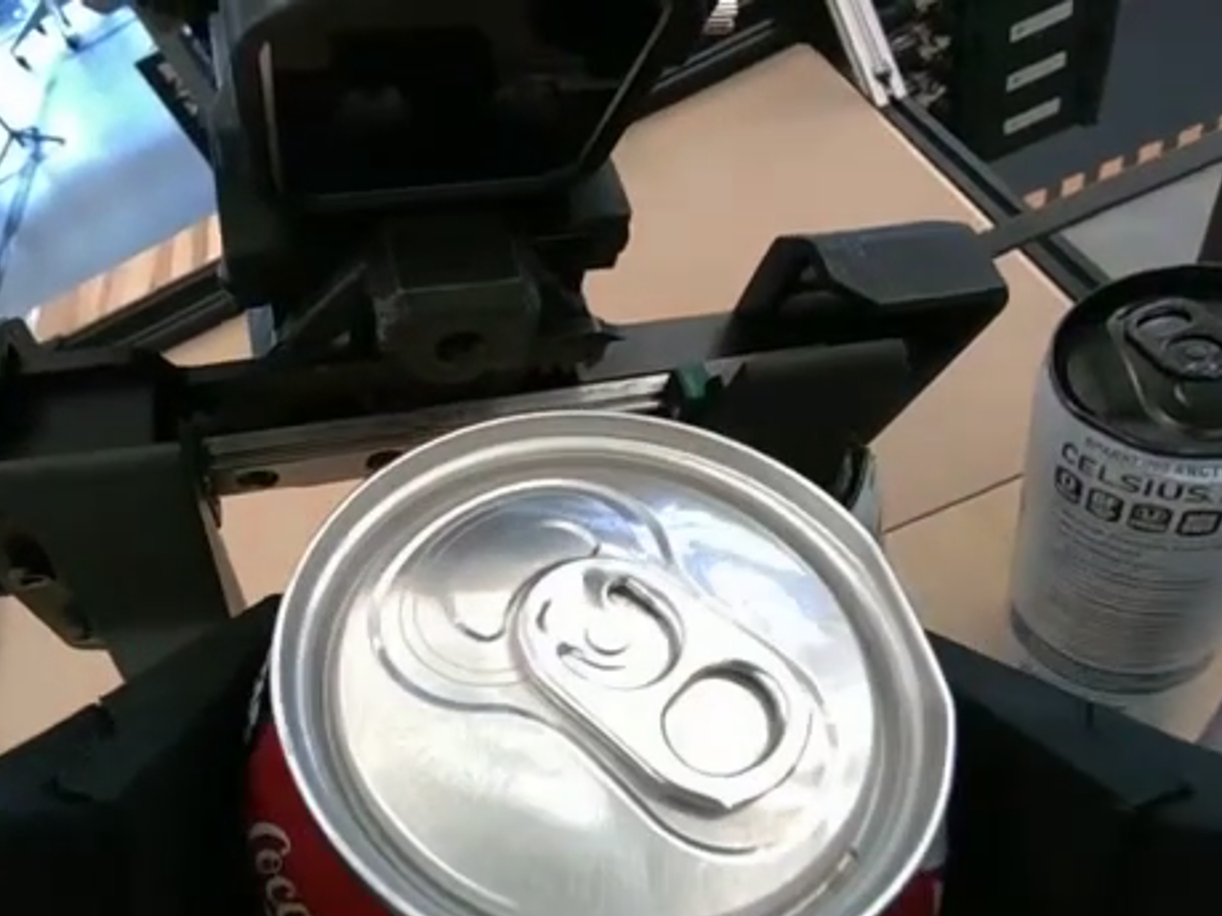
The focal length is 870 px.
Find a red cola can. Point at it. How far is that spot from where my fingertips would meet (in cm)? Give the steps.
Where the fingertips would meet: pixel (564, 640), depth ≈ 11.0 cm
Red cola can: pixel (603, 749), depth ≈ 7.4 cm
Ahead = object depth − fingertip depth = 7.4 − 11.0 = -3.6 cm
Right of the fingertips ≈ 0.0 cm
Down from the fingertips ≈ 0.3 cm
Distance = √(ahead² + right² + down²) = √((-3.6)² + 0.0² + 0.3²) = 3.6 cm
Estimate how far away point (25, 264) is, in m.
3.184
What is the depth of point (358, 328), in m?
0.129
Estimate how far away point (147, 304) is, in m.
0.792
